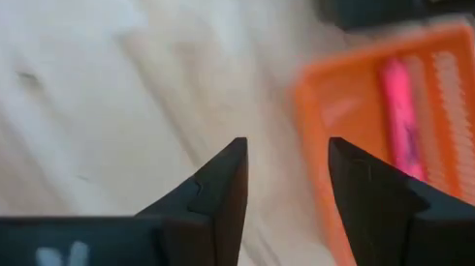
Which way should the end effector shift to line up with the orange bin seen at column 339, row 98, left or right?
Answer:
Right.
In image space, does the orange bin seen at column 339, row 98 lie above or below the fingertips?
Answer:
Above.
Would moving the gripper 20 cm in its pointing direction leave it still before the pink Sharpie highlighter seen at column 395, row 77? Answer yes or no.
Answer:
No.
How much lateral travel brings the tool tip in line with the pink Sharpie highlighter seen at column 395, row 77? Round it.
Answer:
9 cm to the right.
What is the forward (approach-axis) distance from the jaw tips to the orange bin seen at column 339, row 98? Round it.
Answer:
11 cm.
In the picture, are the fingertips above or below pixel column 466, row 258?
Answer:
Above.
